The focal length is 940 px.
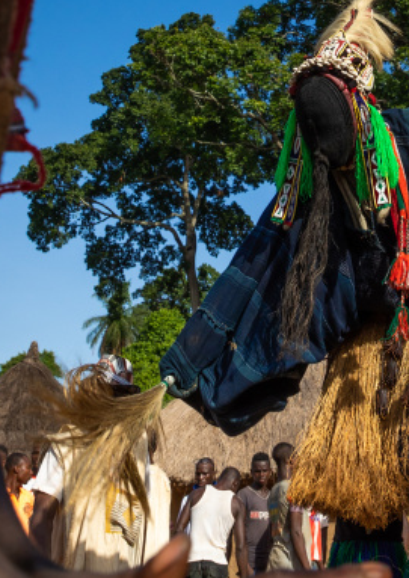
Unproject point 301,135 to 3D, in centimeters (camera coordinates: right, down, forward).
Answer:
(30, -48, 299)

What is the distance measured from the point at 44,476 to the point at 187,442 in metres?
8.66

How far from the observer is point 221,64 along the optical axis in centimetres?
2085

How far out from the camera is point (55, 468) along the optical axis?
19.0ft

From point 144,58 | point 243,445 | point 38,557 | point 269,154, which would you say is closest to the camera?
point 38,557

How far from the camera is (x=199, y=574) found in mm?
8434

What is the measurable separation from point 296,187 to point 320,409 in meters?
0.72

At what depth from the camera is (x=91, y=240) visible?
2883cm

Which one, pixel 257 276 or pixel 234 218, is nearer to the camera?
pixel 257 276

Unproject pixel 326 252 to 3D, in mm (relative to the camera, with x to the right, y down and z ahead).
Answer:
(375, -110, 2898)

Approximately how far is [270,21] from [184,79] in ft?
8.22

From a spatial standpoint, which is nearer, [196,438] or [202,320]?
[202,320]

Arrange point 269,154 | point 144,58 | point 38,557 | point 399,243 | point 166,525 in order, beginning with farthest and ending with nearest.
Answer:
point 144,58 → point 269,154 → point 166,525 → point 399,243 → point 38,557

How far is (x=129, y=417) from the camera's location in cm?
288

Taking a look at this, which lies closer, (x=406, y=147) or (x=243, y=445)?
(x=406, y=147)

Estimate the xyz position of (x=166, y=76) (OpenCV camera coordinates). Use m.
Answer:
(-0.88, -4.98, 22.47)

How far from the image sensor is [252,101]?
19.8m

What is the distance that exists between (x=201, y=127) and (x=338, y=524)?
1891 cm

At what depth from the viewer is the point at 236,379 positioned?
283 cm

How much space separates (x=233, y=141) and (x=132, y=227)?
799 cm

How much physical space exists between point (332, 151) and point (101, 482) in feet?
5.11

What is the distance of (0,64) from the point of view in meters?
0.92

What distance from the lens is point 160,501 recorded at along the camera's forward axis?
238 inches
